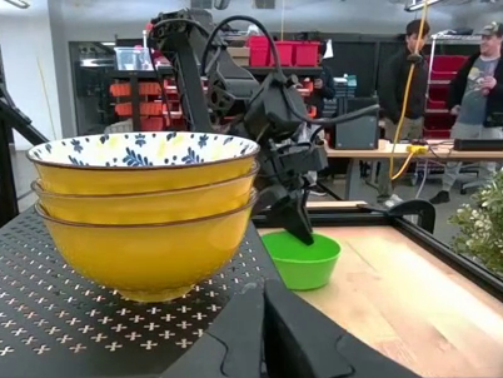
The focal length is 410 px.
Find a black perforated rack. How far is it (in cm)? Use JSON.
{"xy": [9, 318], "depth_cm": 21.4}
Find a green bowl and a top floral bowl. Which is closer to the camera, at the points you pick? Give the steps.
Green bowl: at (300, 263), depth ≈ 52.8 cm
Top floral bowl: at (106, 170), depth ≈ 16.8 cm
Comparison: 16.8 < 52.8
Closer: top floral bowl
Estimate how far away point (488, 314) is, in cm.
49.0
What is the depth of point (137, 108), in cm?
332.5
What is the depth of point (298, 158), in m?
0.555
